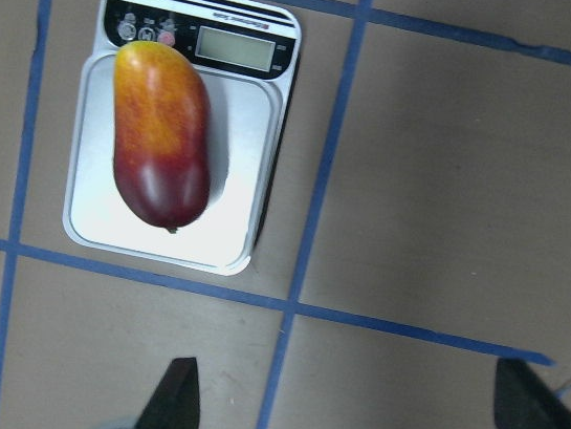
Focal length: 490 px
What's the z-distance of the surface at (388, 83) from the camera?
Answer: about 374 millimetres
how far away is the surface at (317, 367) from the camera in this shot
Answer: about 415 millimetres
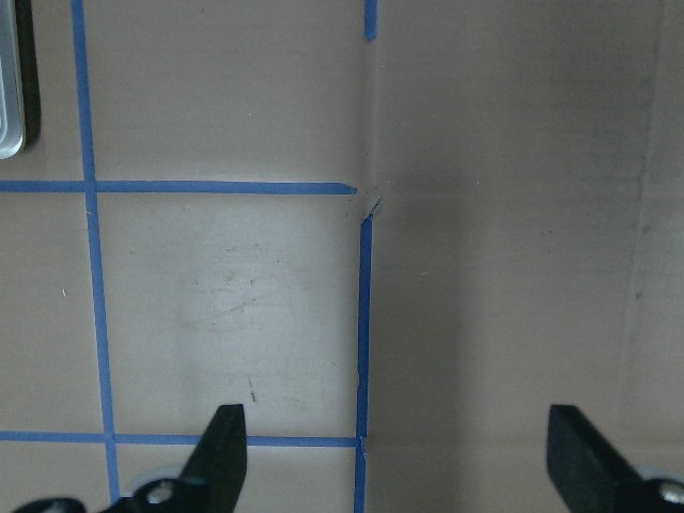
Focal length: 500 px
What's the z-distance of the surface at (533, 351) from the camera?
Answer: about 450 millimetres
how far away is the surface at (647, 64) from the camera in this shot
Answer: about 408 millimetres
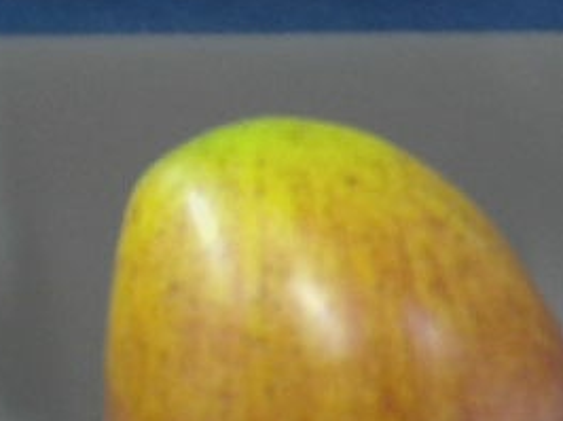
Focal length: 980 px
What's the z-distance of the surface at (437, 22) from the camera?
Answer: about 197 millimetres
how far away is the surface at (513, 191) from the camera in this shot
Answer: about 203 millimetres
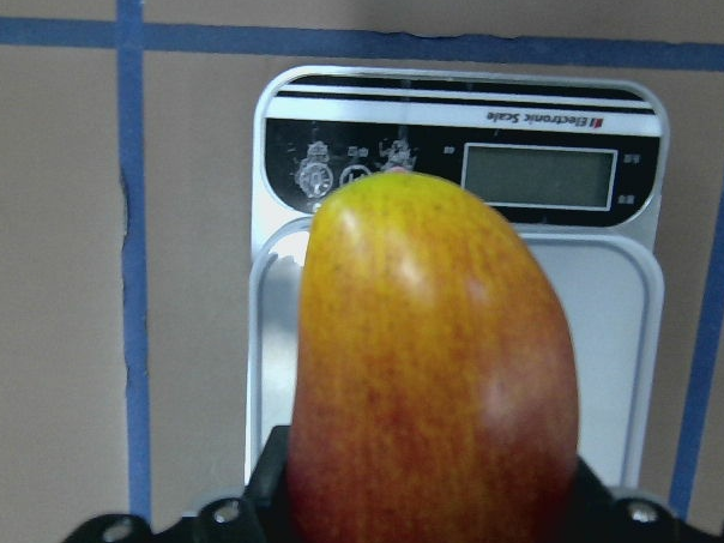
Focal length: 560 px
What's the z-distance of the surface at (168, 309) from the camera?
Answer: about 220 millimetres
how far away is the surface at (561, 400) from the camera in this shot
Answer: about 114 millimetres
